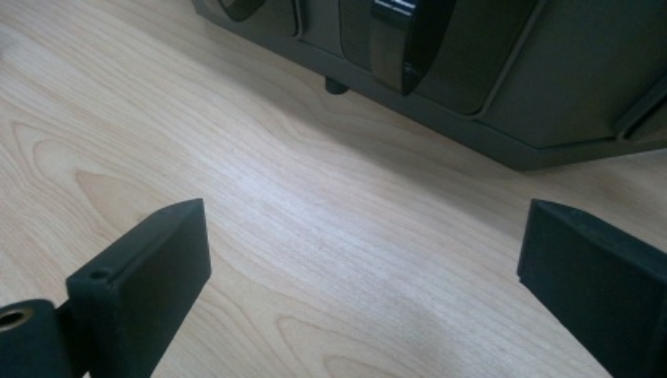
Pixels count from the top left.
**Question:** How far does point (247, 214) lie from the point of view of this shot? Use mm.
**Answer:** It's 172 mm away.

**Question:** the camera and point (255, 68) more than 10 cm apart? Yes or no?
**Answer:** Yes

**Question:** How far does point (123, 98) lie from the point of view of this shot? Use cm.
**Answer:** 21.5 cm.

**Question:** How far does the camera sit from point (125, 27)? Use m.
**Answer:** Its depth is about 0.249 m.

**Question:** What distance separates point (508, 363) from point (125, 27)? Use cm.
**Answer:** Best guess: 31.2 cm.

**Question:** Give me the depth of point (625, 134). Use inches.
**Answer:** Its depth is about 5.4 in.

